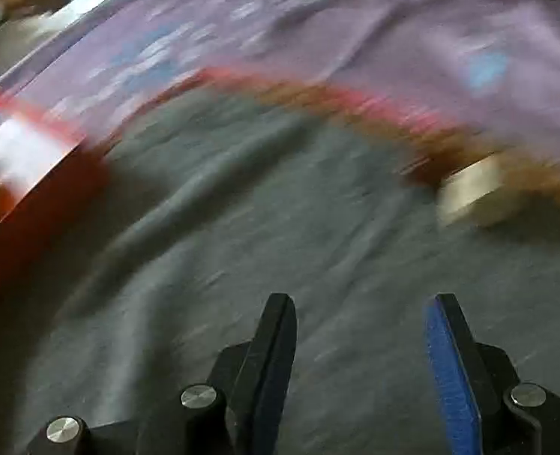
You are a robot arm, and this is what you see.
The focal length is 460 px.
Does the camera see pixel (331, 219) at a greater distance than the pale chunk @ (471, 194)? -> Yes.
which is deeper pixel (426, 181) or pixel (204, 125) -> pixel (204, 125)
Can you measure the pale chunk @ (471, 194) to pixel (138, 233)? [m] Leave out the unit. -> 0.157
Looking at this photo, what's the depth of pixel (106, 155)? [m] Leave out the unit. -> 0.279
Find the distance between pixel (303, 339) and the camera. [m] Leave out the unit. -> 0.172
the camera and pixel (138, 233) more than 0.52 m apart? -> No.
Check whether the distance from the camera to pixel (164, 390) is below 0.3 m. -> Yes.
